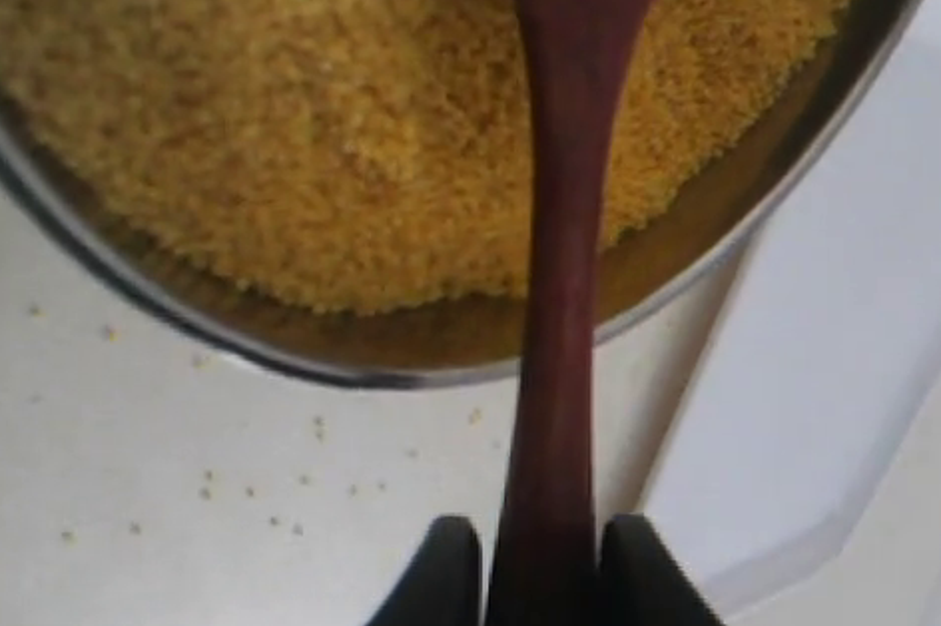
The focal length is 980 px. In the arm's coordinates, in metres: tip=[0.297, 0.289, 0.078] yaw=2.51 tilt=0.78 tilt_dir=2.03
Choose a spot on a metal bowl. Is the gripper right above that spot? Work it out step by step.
Metal bowl: at (443, 343)
Spot straight below the gripper: (206, 267)
Offset right in the image ≈ 0.006 m
Offset up in the image ≈ 0.019 m (measured in the arm's xy plane; from this camera angle, the point appears below the landing spot)
Image right, in the arm's axes = (cos(yaw), sin(yaw)) = (cos(2.51), sin(2.51)) = (-0.807, 0.590)
Image up, in the arm's axes = (-sin(yaw), cos(yaw)) = (-0.590, -0.807)
Move = offset right · image right + offset up · image up = 0.006 · (-0.807, 0.590) + 0.019 · (-0.590, -0.807) = (-0.016, -0.012) m
New position = tip + move = (0.297, 0.289) + (-0.016, -0.012) = (0.281, 0.277) m
Length of the move = √((-0.016)² + (-0.012)²) = 0.02000 m
Lined up (within 0.02 m)? 0.02000 ≥ 0.02, so no
